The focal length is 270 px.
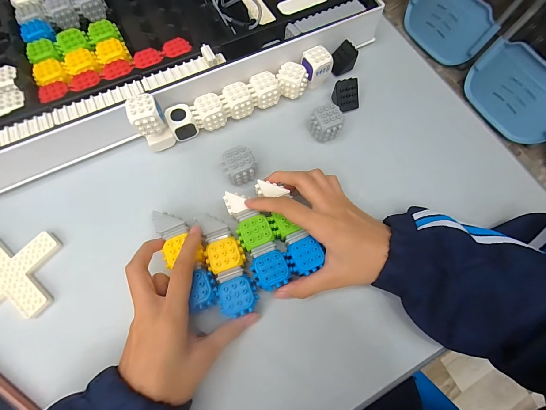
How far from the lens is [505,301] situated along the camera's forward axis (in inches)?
9.47

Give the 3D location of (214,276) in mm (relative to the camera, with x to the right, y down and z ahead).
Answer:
(-57, 69, 263)

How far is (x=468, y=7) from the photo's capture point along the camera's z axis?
1056mm

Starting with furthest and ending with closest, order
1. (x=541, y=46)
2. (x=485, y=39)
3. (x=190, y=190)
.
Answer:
(x=541, y=46)
(x=485, y=39)
(x=190, y=190)

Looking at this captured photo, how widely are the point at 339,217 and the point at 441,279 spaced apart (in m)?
0.103

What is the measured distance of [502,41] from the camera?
98.9 cm

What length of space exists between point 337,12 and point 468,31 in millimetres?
1082

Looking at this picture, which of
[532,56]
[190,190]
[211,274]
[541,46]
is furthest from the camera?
[541,46]

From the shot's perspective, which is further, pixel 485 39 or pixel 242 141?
pixel 485 39

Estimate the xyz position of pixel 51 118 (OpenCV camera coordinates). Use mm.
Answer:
(-237, -93, 292)

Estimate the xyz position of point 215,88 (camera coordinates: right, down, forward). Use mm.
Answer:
(-70, -142, 331)

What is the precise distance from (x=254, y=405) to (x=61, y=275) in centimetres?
23.8

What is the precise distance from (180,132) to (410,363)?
35.1cm

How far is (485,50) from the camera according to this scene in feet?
3.474

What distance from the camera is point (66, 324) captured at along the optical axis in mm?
272

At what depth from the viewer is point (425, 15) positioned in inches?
46.36

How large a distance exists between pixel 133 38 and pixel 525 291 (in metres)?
0.552

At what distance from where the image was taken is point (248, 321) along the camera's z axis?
264 millimetres

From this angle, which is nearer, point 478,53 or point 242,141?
point 242,141

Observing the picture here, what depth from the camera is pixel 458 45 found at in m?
1.113

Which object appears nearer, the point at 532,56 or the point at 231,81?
the point at 231,81

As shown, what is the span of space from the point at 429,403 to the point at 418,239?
287mm

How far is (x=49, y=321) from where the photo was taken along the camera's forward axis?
271mm
